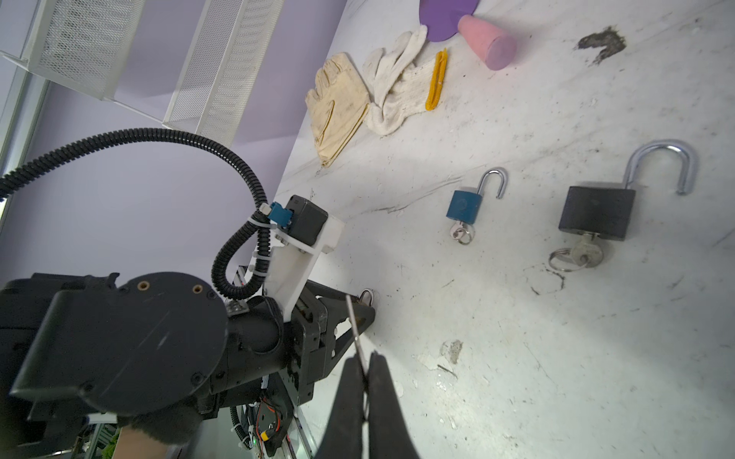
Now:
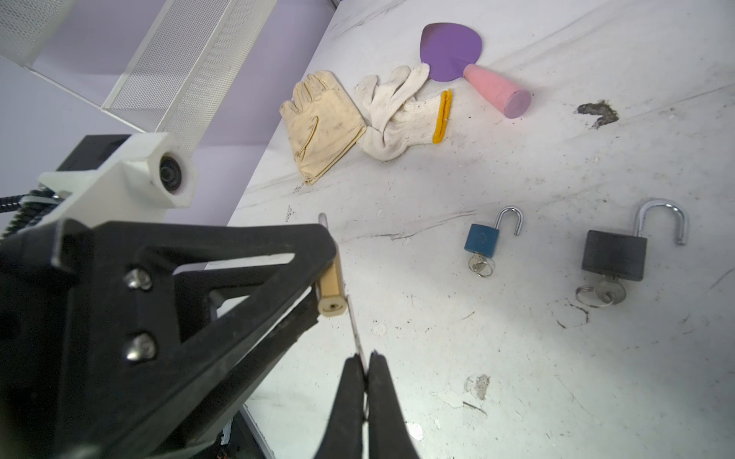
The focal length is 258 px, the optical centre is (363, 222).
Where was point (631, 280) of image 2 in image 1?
[612, 239]
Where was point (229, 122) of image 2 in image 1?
[263, 118]
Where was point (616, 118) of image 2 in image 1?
[622, 47]
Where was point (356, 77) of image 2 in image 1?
[366, 53]
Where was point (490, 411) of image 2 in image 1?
[461, 375]
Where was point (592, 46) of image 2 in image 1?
out of view
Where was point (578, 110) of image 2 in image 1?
[578, 45]
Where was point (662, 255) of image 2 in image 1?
[657, 209]
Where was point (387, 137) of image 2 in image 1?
[386, 110]
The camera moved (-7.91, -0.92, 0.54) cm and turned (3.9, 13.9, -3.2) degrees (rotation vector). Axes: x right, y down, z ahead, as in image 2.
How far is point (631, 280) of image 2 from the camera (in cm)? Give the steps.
Same point in image 1: (612, 239)
Lens distortion: small
Corrected for the turn = (612, 239) rotated by (-3.9, -13.9, 3.2) degrees = (512, 263)
Parallax in x = 512 − 631 = -119 px
Pixels from centre = 512 − 363 = 149 px
Depth = (focal length × move right − pixels from centre × move ahead) ÷ parallax = (258 × (-7.91) − 149 × 0.54) ÷ (-119) = (-2040.78 − 80.46) ÷ (-119) = -2121.24 ÷ (-119) = 17.8 cm
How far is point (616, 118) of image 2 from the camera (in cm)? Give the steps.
Same point in image 1: (622, 47)
Lens distortion: small, but non-square pixels can throw off triangulation
Depth by eye ≈ 22.1 cm
